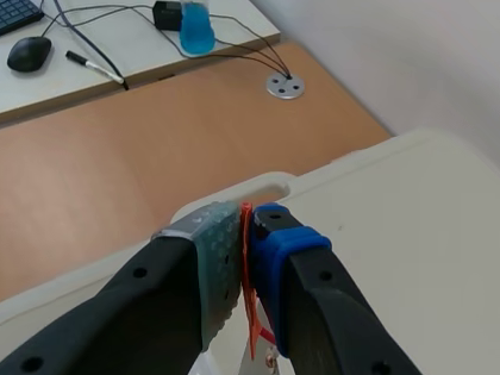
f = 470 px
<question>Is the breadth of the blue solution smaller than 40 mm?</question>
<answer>No.</answer>
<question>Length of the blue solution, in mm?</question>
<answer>91 mm.</answer>
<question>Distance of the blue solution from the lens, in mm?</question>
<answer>896 mm.</answer>
